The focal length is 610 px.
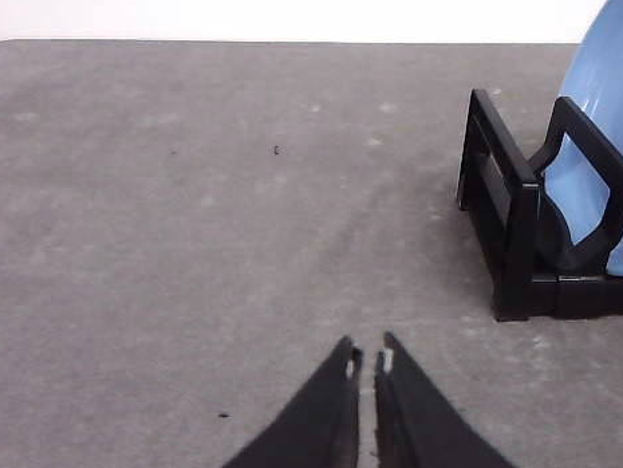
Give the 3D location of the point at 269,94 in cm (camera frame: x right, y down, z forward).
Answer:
(-3.9, -13.0, 56.7)

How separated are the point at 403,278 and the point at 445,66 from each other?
37.1 cm

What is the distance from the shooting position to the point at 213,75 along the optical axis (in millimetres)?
611

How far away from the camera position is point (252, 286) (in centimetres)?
33.3

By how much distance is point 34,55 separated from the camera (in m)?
0.664

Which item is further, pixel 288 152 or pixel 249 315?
pixel 288 152

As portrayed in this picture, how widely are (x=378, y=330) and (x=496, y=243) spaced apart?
83 millimetres

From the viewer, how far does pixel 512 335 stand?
0.968ft

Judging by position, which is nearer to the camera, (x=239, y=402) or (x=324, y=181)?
(x=239, y=402)

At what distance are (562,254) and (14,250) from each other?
0.999ft

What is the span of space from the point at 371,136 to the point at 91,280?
0.245m

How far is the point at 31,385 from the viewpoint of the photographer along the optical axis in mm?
281

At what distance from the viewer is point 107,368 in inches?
11.33

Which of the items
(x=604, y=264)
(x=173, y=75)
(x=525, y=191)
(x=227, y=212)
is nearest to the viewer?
(x=525, y=191)

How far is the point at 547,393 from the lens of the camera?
0.868ft

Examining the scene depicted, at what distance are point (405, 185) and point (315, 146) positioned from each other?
88 millimetres

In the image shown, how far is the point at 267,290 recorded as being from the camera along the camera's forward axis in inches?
13.00

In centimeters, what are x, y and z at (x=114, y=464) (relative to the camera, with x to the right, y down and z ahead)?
(-7.5, 8.8, 24.6)

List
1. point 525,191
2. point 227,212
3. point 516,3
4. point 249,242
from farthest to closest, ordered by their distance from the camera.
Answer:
1. point 516,3
2. point 227,212
3. point 249,242
4. point 525,191

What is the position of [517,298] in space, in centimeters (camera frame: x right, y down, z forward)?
(10.3, 3.2, 29.8)

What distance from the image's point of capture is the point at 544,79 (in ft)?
1.946

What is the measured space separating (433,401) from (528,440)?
6.85 inches

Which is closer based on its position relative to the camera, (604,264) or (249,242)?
(604,264)
